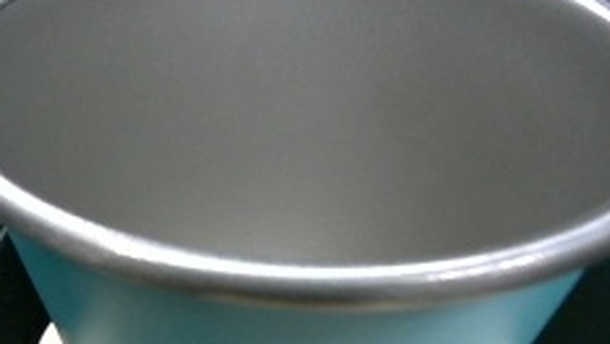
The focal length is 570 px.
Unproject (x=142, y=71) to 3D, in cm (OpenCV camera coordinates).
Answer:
(-3.0, -1.9, 10.2)

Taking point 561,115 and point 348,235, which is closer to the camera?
point 561,115

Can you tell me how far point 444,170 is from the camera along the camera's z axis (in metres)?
0.107

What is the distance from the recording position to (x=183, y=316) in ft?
0.151

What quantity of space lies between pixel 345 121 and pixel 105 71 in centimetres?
5.1

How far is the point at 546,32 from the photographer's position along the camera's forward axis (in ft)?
0.290

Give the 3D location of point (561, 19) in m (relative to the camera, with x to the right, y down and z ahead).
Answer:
(0.036, -0.022, 0.086)

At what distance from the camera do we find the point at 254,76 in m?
0.119

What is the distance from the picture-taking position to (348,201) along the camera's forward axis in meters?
0.129

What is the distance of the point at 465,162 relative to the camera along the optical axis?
0.102m

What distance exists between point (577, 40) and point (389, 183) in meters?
0.047

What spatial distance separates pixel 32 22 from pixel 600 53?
0.263ft

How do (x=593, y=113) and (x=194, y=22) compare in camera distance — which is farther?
(x=194, y=22)

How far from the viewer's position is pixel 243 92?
12.0 cm

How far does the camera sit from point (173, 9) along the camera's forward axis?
103 millimetres

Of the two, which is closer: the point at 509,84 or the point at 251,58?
the point at 509,84

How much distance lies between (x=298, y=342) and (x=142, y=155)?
71mm

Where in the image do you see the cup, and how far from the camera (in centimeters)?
(314, 183), 13.0 centimeters
